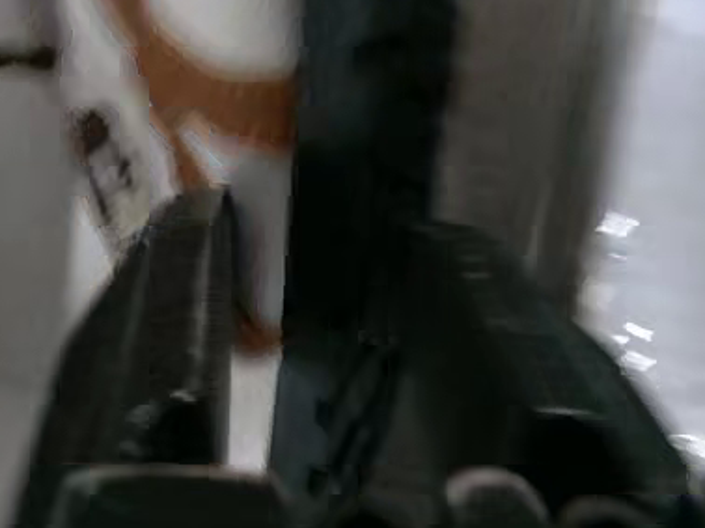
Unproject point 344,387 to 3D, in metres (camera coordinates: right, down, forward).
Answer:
(-0.001, 0.017, 0.105)

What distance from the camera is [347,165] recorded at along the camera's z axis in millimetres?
95

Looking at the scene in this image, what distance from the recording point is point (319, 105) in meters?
0.093

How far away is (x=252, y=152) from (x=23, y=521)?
0.191ft

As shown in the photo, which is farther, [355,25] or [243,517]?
[355,25]

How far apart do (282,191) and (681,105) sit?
0.057 meters

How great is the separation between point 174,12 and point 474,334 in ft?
0.206

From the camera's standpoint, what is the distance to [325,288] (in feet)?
0.326

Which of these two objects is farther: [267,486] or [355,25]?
[355,25]

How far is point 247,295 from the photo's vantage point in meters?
0.109

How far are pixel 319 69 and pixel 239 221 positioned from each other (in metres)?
0.025

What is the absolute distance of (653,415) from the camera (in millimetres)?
75

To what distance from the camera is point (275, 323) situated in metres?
0.110

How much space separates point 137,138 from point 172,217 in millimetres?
32

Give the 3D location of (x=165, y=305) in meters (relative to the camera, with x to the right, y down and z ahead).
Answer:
(-0.018, 0.004, 0.071)

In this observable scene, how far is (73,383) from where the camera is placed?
0.213 feet

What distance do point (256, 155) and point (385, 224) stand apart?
0.070ft

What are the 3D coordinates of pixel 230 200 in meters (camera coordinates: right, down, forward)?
(-0.017, -0.009, 0.102)

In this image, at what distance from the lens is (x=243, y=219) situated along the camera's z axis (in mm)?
105

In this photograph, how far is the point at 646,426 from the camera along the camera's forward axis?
72 millimetres
